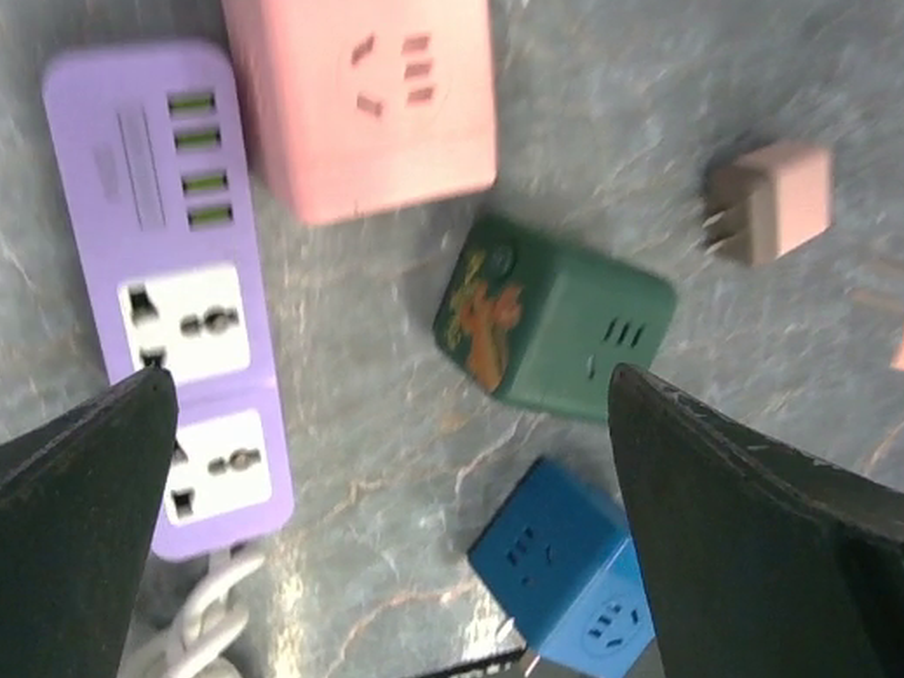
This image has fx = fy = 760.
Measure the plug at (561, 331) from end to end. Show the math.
Physical size ≈ 7.8 cm
Endpoints: (446, 287), (651, 365)
Apparent size = √((651 − 446)² + (365 − 287)²) = 219 px
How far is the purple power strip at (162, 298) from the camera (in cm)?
21.0
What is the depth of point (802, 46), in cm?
31.6
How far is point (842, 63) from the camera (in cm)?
32.8
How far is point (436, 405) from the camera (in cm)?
30.3
